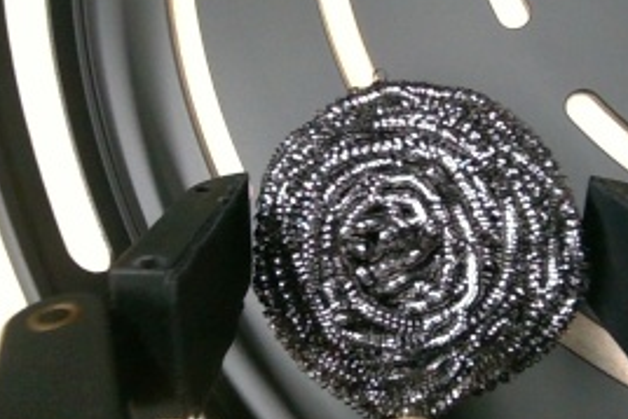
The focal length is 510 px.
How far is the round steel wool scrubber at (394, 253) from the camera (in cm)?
7.8
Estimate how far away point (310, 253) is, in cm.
7.7
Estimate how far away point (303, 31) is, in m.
0.13
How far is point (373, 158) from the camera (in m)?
0.08
